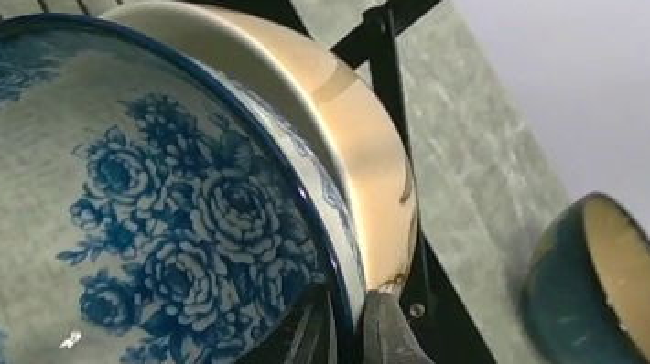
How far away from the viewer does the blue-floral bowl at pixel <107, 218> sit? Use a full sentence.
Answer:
The range from the camera to the blue-floral bowl at pixel <107, 218> is 6.8 in.
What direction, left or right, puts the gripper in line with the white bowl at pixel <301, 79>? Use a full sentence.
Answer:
To bring the tool in line with the white bowl at pixel <301, 79>, nudge it left.
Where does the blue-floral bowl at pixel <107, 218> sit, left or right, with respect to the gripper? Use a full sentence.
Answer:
To bring the tool in line with the blue-floral bowl at pixel <107, 218>, nudge it left.
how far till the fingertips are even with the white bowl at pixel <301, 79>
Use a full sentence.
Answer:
Measured along the approach axis, the fingertips are short of the white bowl at pixel <301, 79> by 2.0 in.
